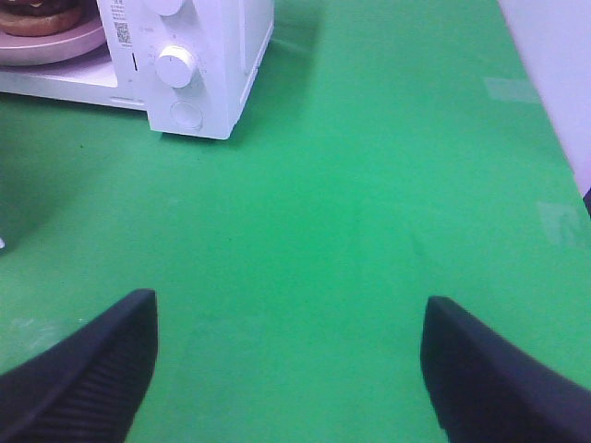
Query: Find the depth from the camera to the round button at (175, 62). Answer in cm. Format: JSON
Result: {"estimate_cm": 44.1}
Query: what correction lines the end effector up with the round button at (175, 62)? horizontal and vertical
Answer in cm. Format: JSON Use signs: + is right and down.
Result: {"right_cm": -10.6, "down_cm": -4.1}
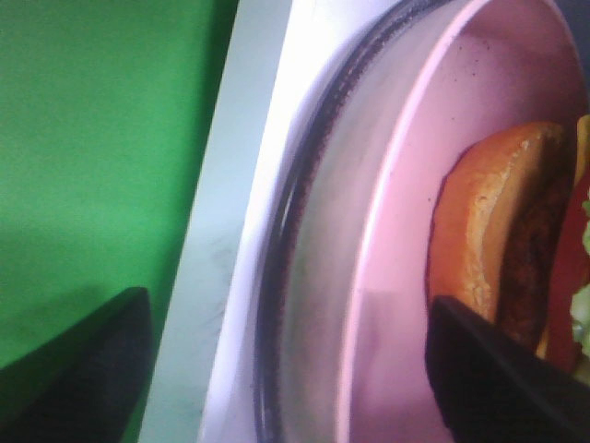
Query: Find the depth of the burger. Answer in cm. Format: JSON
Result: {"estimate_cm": 15.1}
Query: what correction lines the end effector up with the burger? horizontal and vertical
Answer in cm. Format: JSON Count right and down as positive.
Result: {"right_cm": 7.0, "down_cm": -0.6}
